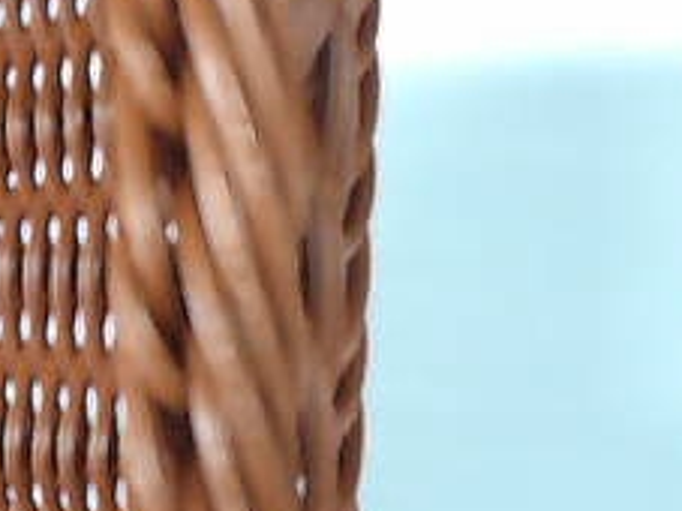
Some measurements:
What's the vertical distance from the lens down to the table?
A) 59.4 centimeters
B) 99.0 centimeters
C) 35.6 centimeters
C
